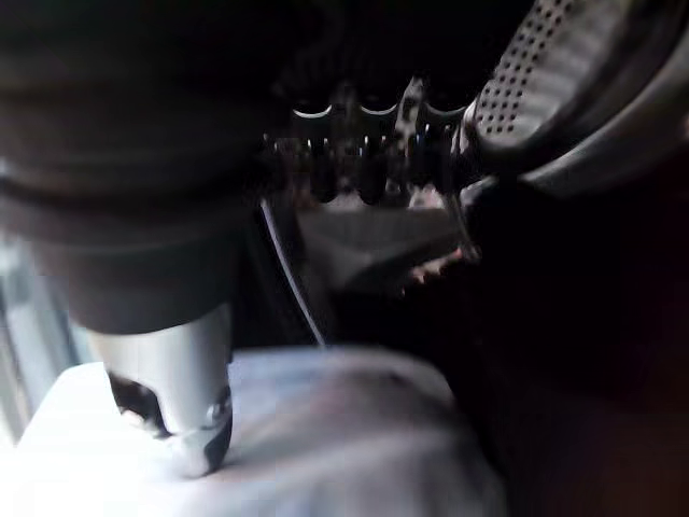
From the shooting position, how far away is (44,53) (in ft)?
0.129

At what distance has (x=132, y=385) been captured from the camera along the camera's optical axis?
7.2 centimetres

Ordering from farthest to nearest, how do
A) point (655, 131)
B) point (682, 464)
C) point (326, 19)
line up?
point (655, 131) > point (682, 464) > point (326, 19)

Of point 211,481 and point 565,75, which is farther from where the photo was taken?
point 565,75

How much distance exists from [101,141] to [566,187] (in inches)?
5.56

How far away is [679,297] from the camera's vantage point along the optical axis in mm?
93

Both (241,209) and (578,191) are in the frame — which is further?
(578,191)

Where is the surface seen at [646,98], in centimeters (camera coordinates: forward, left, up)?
(11.0, -10.4, 5.8)

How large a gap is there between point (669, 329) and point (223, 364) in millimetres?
118

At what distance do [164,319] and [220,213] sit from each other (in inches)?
0.93

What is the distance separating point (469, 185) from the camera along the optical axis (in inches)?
5.55

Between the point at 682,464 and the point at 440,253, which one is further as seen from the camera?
the point at 440,253

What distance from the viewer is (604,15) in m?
0.113

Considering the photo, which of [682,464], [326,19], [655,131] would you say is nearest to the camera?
[326,19]

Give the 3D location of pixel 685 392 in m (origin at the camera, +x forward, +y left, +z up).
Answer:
(0.084, -0.090, -0.030)

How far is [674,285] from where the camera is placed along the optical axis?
95 mm

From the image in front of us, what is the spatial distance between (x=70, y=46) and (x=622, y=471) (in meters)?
0.137

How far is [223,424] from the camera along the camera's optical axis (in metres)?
0.084

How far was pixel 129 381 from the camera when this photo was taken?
0.072 metres

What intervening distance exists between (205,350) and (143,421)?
22 mm

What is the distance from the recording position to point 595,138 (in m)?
0.121

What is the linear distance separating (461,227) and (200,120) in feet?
0.365

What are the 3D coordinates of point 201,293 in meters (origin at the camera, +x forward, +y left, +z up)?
(0.067, 0.025, -0.004)
